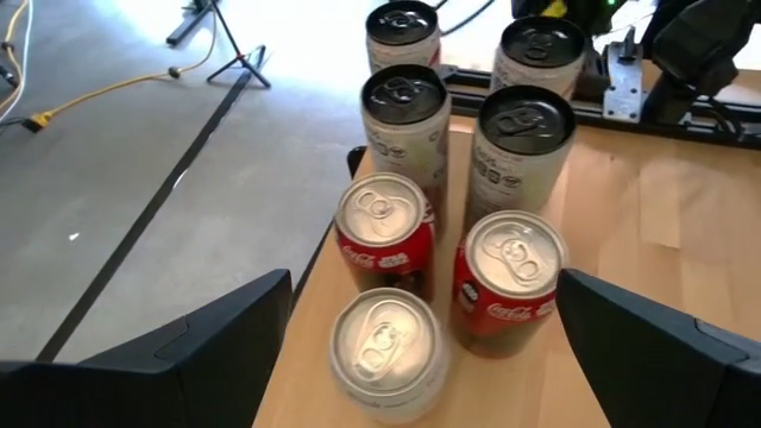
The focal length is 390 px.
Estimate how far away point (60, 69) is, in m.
2.296
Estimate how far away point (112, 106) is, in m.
2.047
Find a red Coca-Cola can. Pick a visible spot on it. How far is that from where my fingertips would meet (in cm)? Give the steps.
Where the fingertips would meet: at (419, 285), depth ~ 11.0 cm
Red Coca-Cola can: at (384, 215), depth ~ 23.0 cm
Ahead = object depth - fingertip depth = 23.0 - 11.0 = 12.0 cm
Right of the fingertips ~ -1.0 cm
Down from the fingertips ~ -2.0 cm
Straight-line distance = sqrt(ahead**2 + right**2 + down**2) = sqrt(12.0**2 + (-1.0)**2 + (-2.0)**2) = 12.2 cm
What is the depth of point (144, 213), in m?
1.620
